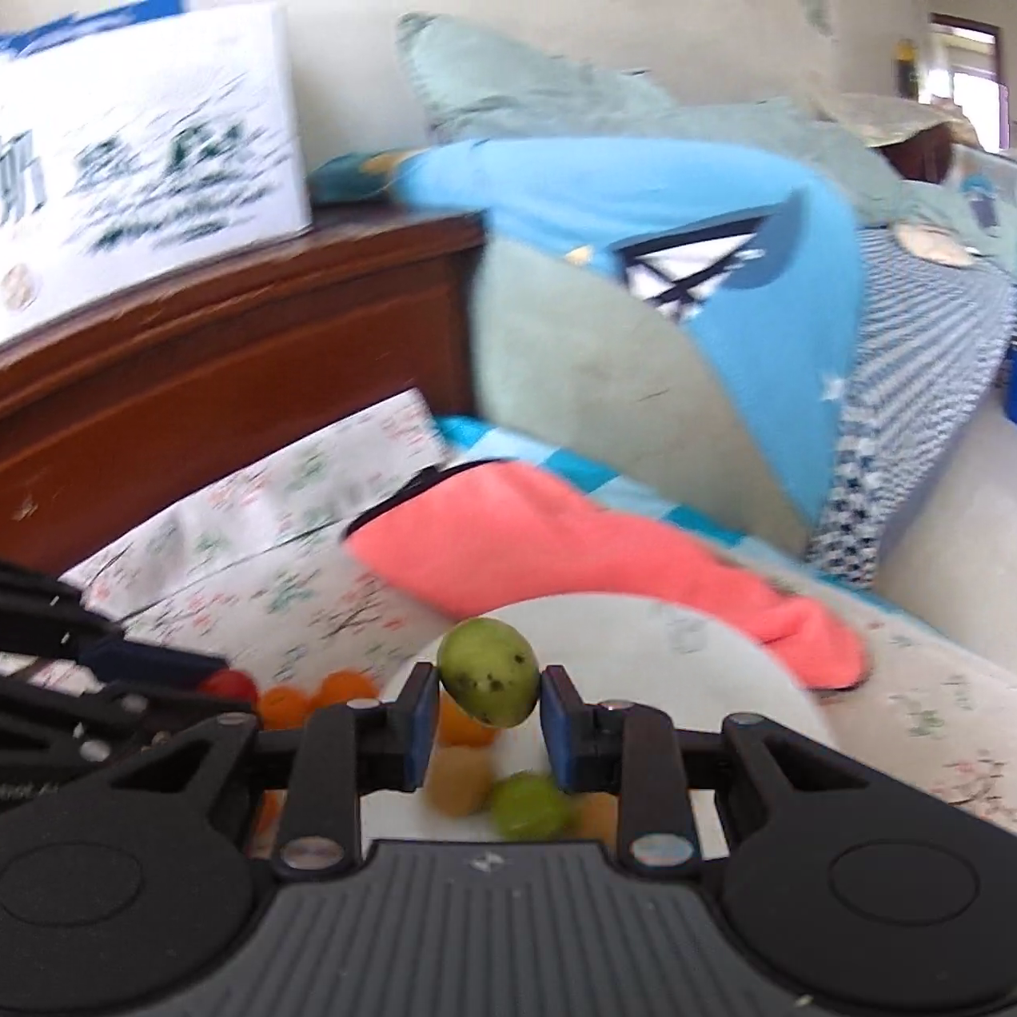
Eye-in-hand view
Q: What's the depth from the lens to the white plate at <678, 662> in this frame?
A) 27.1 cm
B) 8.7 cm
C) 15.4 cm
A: A) 27.1 cm
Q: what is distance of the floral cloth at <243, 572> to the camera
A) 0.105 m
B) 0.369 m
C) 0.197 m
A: B) 0.369 m
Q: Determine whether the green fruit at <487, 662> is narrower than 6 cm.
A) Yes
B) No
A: A) Yes
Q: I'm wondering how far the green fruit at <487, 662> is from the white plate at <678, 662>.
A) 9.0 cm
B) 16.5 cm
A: B) 16.5 cm
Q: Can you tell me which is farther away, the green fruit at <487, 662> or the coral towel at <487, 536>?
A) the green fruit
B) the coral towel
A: B) the coral towel
